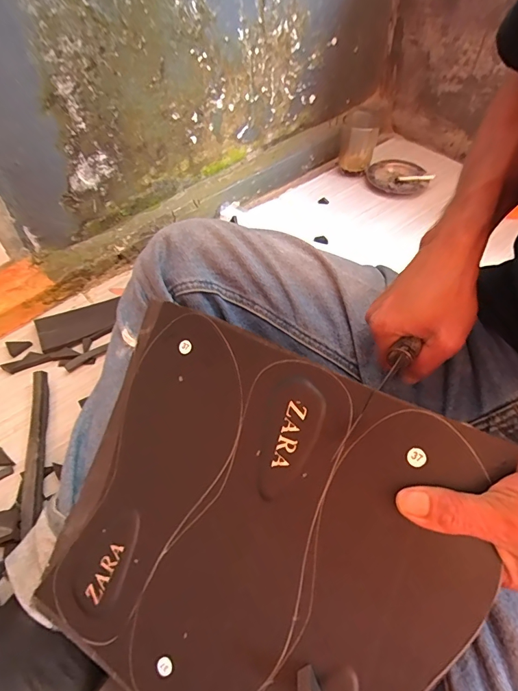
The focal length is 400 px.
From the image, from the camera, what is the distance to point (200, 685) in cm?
25.7

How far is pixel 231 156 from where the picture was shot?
72.3cm

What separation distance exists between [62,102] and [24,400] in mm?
374

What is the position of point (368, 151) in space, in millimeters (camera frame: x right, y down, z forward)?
(212, -377, 775)

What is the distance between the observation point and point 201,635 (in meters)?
0.264

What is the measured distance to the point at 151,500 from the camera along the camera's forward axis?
0.974 ft

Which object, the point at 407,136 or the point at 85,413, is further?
the point at 407,136

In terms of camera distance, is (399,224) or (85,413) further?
(399,224)

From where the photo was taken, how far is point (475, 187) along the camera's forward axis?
0.304m

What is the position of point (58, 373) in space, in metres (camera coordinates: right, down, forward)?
(-0.265, 0.037, 0.528)

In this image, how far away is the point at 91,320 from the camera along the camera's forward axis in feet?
1.867

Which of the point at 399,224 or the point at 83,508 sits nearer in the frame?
the point at 83,508

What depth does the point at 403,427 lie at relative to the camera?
0.241m

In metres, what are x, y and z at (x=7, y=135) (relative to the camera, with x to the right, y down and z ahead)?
(-0.301, -0.251, 0.478)

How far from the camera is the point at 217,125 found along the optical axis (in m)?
0.664

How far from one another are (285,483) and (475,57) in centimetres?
83.4

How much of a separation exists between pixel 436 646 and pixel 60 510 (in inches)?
11.64

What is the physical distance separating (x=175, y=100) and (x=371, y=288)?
433 millimetres

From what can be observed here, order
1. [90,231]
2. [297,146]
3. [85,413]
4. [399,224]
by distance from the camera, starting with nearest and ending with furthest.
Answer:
[85,413], [90,231], [399,224], [297,146]

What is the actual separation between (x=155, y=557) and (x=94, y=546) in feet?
0.176

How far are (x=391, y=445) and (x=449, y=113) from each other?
82.2 cm

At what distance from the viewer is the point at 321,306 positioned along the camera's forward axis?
38.6 cm

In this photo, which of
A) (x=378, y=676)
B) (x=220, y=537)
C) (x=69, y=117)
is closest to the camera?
(x=378, y=676)
